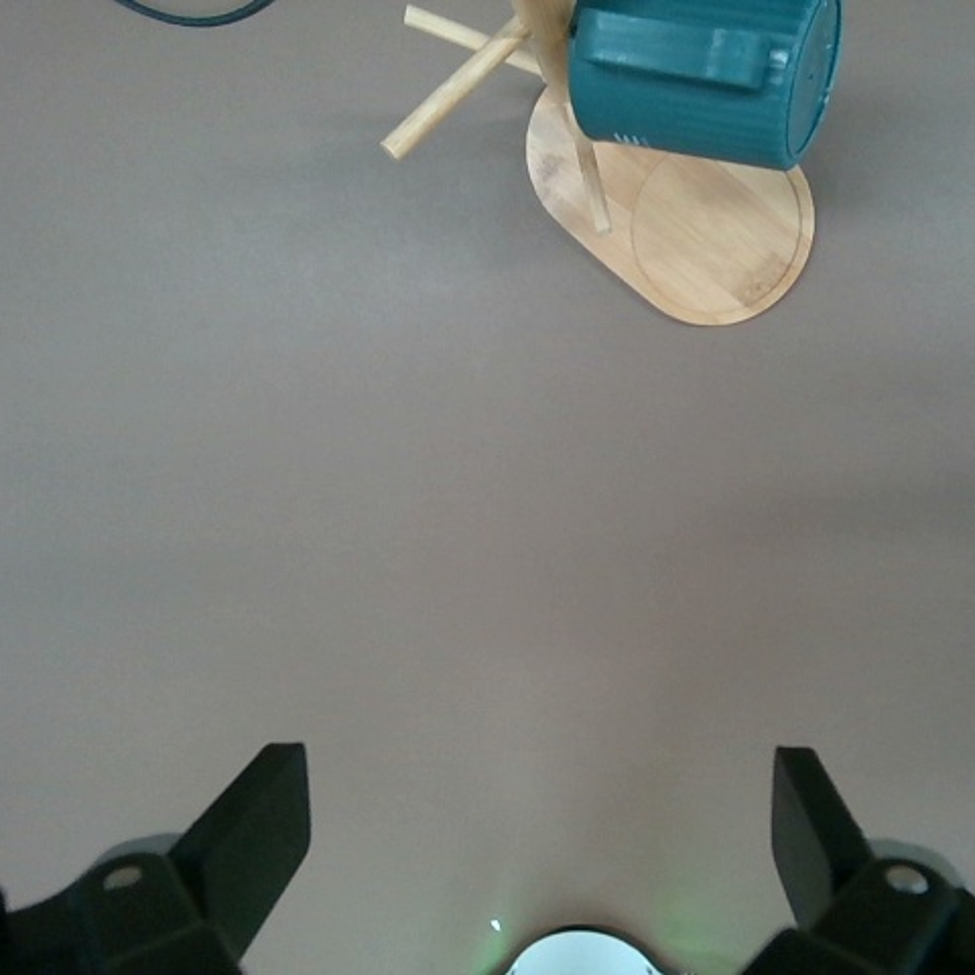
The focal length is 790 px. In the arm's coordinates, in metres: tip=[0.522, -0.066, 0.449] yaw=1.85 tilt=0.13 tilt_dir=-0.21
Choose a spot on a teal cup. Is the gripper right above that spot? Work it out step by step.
Teal cup: pixel (720, 80)
Spot straight below the gripper: (611, 456)
Error right in the image ≈ 0.054 m
Error up in the image ≈ 0.188 m
Image right, in the arm's axes = (cos(yaw), sin(yaw)) = (cos(1.85), sin(1.85)) = (-0.276, 0.961)
Image up, in the arm's axes = (-sin(yaw), cos(yaw)) = (-0.961, -0.276)
Move = error right × image right + error up × image up = 0.054 × (-0.276, 0.961) + 0.188 × (-0.961, -0.276) = (-0.196, 0.000) m
New position = tip + move = (0.522, -0.066) + (-0.196, 0.000) = (0.326, -0.066) m
Length of the move = √((-0.196)² + 0.000²) = 0.196 m
Lined up (within 0.02 m)? 0.196 ≥ 0.02, so no
